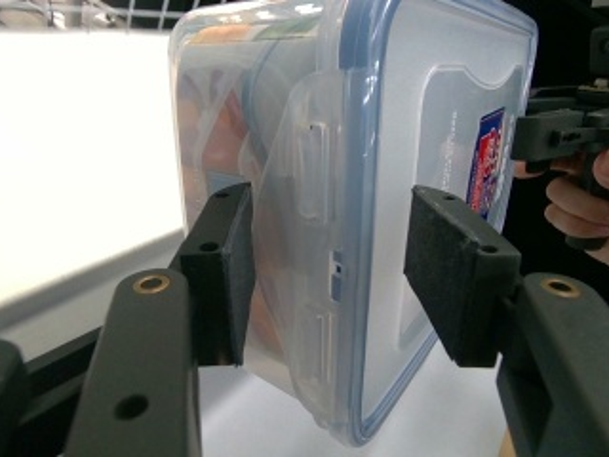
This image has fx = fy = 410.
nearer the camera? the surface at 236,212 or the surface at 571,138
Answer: The surface at 236,212
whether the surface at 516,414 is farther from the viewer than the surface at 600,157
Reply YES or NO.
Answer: NO
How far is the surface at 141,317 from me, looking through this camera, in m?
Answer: 0.069m
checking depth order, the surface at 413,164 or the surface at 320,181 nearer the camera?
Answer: The surface at 320,181
